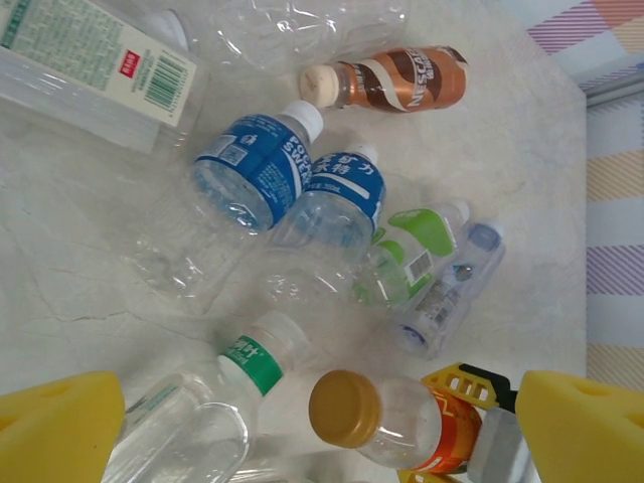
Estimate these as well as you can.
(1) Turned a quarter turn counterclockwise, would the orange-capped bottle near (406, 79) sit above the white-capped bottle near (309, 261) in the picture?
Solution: yes
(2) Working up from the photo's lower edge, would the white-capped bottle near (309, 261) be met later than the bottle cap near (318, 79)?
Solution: no
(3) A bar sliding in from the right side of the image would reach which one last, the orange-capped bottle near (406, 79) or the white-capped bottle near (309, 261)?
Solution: the white-capped bottle
